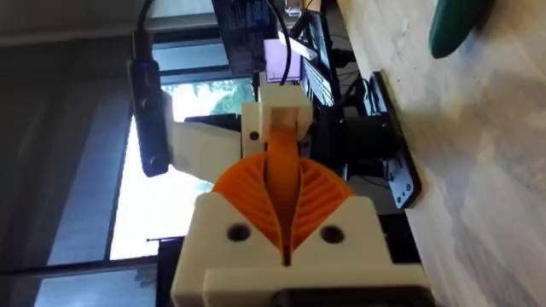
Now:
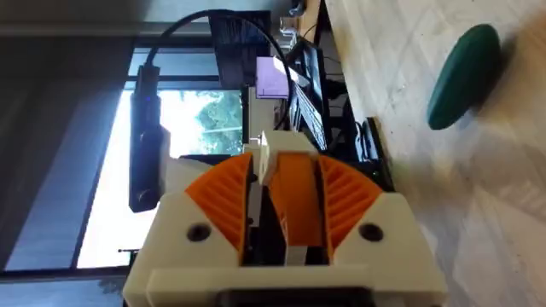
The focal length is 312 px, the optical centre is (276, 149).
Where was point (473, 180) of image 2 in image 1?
[481, 106]
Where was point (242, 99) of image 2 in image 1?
[254, 85]
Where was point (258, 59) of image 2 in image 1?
[266, 42]
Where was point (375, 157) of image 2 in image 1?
[384, 109]
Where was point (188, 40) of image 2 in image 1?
[196, 32]
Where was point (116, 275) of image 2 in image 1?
[148, 265]
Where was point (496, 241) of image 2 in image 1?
[507, 162]
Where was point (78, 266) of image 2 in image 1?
[112, 258]
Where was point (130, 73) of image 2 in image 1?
hidden
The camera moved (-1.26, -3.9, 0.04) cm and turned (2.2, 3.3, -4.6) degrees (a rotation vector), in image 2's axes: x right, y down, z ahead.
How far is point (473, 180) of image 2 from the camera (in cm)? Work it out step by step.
In image 1: (481, 106)
Lens distortion: small
Corrected for the turn = (481, 106) rotated by (-2.2, -3.3, 4.6) degrees = (458, 135)
Shift in y = 135 - 180 = -45 px
Pixels from centre = 135 - 149 = -14 px
Depth = (focal length · move down - pixels from centre · move ahead) / shift = (312 · (-3.9) - (-14) · 0.04) / (-45) = (-1216.8 - (-0.56)) / (-45) = -1216.24 / (-45) = 27.0 cm
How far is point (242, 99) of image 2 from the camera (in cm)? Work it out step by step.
In image 1: (254, 85)
Lens distortion: small
Corrected for the turn = (254, 85) rotated by (-2.2, -3.3, 4.6) degrees = (241, 95)
Shift in y = 95 - 99 = -4 px, too small to triangulate
Depth ≈ 331.2 cm
